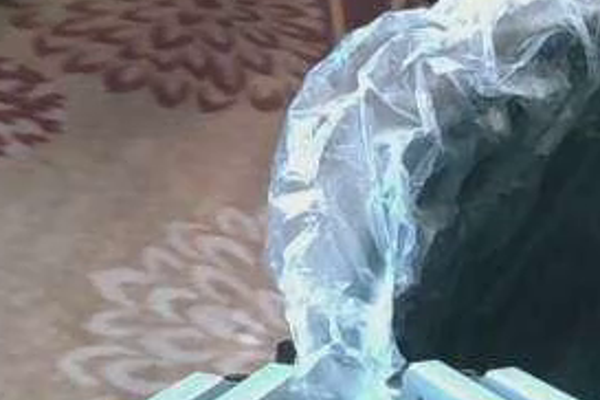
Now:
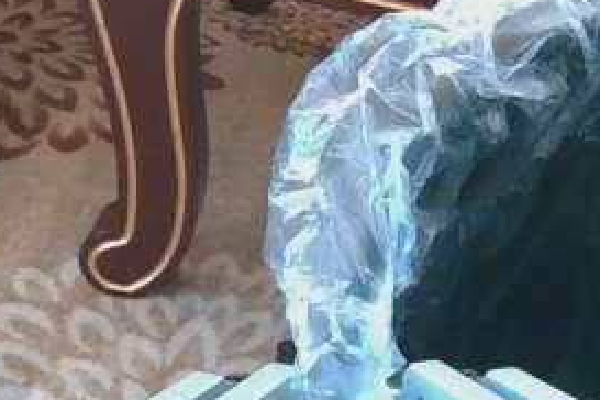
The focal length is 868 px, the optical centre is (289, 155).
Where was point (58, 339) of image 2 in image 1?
[256, 272]
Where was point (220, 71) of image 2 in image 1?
hidden
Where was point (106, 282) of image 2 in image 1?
hidden
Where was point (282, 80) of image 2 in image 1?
hidden
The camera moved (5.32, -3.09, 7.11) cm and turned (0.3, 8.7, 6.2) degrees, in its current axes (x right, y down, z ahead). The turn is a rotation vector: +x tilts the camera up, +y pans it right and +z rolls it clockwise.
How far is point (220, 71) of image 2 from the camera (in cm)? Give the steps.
Same point in image 1: hidden, so can't triangulate
Depth ≈ 118.5 cm
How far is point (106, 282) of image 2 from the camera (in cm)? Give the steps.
Same point in image 1: hidden, so can't triangulate
Depth ≈ 76.6 cm
